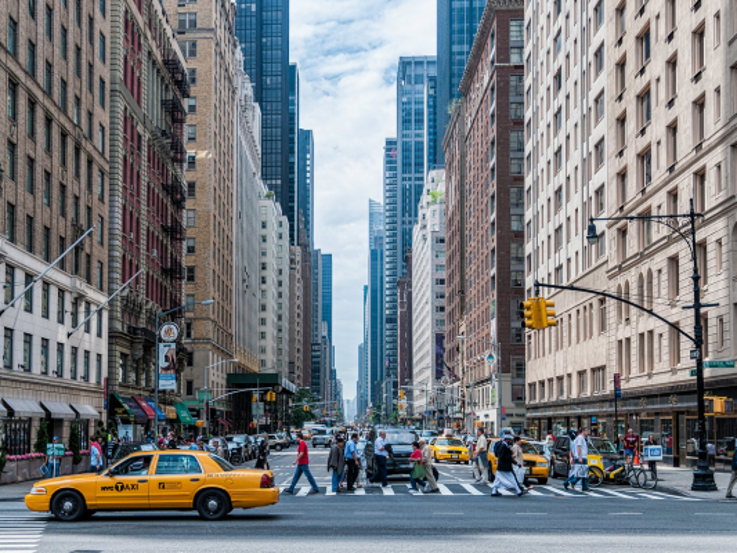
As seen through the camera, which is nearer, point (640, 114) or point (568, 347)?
point (640, 114)

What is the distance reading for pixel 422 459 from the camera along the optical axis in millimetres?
32307

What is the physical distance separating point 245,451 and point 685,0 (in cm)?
3403

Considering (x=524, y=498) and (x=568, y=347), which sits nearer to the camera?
(x=524, y=498)

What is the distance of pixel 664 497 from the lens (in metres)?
30.6

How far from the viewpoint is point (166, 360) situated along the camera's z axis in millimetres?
67828

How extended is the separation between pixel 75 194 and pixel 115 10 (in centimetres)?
1615

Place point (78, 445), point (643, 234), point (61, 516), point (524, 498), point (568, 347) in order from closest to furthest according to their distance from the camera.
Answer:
1. point (61, 516)
2. point (524, 498)
3. point (78, 445)
4. point (643, 234)
5. point (568, 347)

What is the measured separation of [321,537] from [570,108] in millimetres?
61590

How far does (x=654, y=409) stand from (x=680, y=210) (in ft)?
35.0

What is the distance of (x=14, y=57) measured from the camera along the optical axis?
45.7m

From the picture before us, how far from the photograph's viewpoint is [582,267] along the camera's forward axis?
232ft

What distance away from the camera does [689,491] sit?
31947 millimetres

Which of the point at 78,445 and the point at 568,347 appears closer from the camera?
the point at 78,445

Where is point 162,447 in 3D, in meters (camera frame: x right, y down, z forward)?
(-9.58, 7.94, 46.72)

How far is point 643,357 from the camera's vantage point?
56.5 metres

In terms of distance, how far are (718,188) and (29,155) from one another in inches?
1258

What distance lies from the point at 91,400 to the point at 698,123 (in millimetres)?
36924

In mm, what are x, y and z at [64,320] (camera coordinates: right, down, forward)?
(-16374, 2345, 54041)

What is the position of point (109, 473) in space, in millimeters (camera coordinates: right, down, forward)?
(-5588, 4258, 21710)

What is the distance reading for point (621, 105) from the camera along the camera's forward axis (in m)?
61.0

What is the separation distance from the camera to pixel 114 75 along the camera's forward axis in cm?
6591

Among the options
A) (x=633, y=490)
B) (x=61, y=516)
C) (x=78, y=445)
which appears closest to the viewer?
(x=61, y=516)
